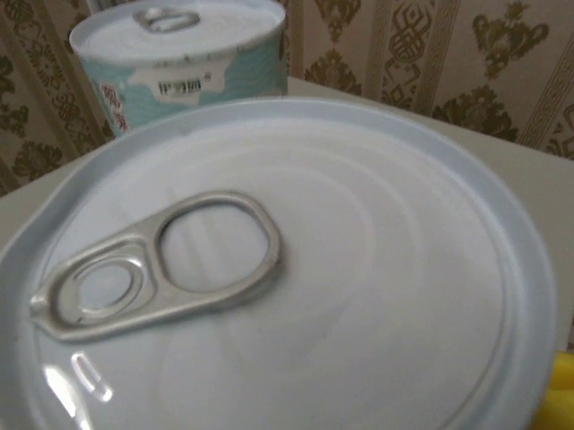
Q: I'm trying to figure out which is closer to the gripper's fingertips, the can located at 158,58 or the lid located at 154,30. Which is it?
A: can
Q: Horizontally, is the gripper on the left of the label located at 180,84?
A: no
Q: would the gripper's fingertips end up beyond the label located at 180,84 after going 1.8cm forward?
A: no
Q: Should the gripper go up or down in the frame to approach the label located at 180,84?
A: up
